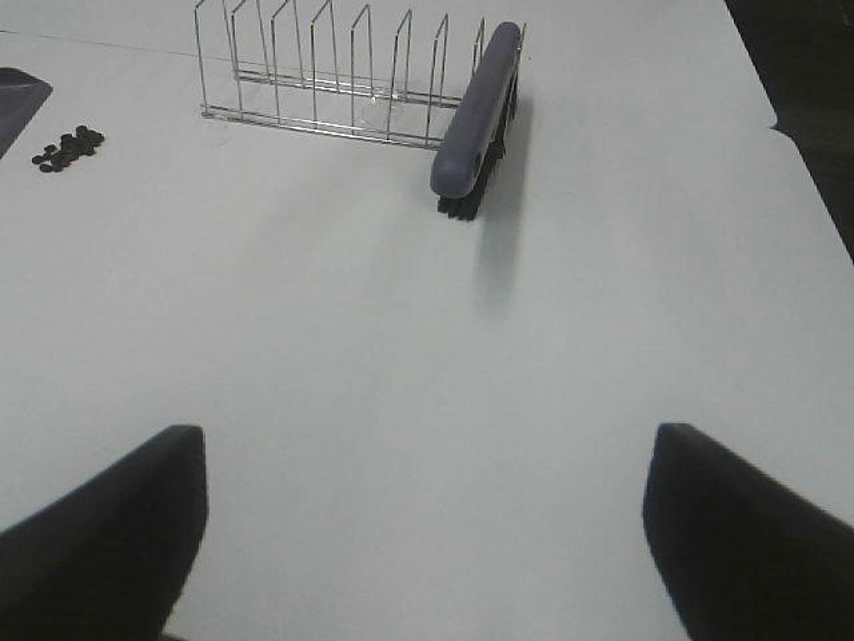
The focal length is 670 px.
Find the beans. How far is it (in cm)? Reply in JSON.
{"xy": [67, 148], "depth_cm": 59.3}
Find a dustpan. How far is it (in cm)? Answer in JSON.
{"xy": [16, 100], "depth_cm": 63.7}
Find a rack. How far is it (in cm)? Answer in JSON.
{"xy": [335, 74], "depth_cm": 72.3}
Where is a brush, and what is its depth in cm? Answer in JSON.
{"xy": [477, 112], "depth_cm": 46.0}
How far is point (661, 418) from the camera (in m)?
0.437
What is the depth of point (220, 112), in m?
0.655
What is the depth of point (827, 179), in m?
1.648
